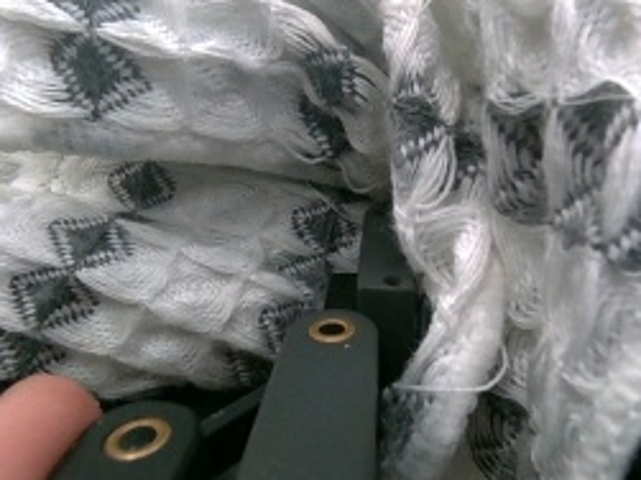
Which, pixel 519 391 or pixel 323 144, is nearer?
pixel 519 391

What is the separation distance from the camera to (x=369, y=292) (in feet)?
0.278

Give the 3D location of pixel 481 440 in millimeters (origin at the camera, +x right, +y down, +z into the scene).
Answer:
(24, 30, 81)

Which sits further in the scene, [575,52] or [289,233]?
[289,233]

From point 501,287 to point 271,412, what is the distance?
0.121ft

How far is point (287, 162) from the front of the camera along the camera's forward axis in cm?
10.6

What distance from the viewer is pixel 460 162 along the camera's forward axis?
0.272 ft

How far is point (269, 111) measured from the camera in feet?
0.326

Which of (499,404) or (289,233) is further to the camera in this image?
(289,233)

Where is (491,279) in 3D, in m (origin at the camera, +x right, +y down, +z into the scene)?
(0.025, 0.006, 0.078)

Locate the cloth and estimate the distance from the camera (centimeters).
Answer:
(274, 123), 10.0 centimeters

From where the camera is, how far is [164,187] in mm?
112

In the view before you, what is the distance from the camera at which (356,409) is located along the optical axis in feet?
0.200

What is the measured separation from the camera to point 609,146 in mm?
57

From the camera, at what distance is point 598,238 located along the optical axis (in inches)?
2.30

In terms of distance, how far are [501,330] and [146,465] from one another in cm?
4.8

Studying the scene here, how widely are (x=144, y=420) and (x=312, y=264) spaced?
0.182ft
